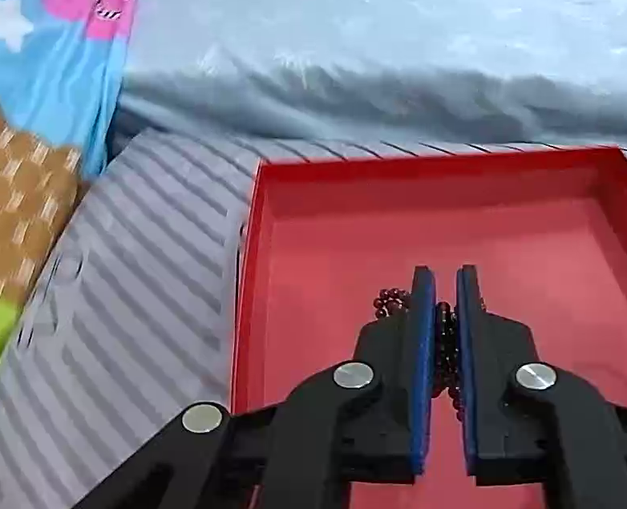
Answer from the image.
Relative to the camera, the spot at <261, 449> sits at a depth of 0.074 meters.
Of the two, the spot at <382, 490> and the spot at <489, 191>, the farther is the spot at <489, 191>.
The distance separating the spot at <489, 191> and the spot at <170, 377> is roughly 0.230 meters.
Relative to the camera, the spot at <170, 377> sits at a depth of 0.266 meters.
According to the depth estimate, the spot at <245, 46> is 0.417 meters from the camera.
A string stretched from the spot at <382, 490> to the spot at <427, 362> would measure 0.157 meters.
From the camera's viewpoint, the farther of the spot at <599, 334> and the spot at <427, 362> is the spot at <599, 334>.
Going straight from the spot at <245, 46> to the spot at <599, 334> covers 0.368 meters.
